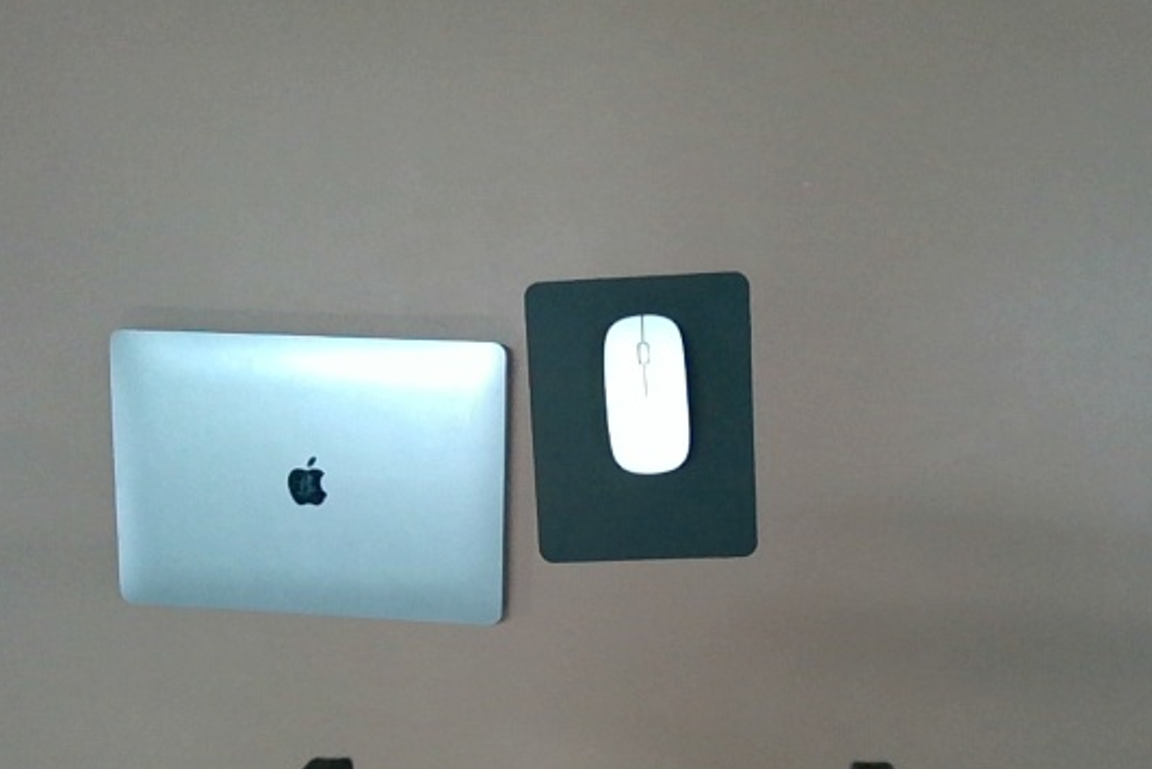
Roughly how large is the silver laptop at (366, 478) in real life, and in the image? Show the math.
Real size ≈ 30.3 cm
Edge pixels: (115, 469), (502, 483)
Size in the image = √((502 - 115)² + (483 - 469)²) = 387 px
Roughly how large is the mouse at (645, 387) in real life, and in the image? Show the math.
Real size ≈ 11.2 cm
Edge pixels: (640, 314), (651, 472)
Size in the image = √((651 - 640)² + (472 - 314)²) = 158 px
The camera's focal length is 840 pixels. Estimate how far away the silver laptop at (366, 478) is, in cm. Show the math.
Depth = focal length · real size / size in the image = 840 · 30.3 / 387 = 65.8 cm
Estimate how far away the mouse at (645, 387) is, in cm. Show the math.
Depth = focal length · real size / size in the image = 840 · 11.2 / 158 = 59.5 cm
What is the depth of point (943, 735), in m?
0.639
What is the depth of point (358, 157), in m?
0.607
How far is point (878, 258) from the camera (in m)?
0.599
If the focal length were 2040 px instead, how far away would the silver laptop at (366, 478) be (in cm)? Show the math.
Depth = focal length · real size / size in the image = 2040 · 30.3 / 387 = 159.7 cm
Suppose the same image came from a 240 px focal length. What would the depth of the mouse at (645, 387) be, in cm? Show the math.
Depth = focal length · real size / size in the image = 240 · 11.2 / 158 = 17.0 cm
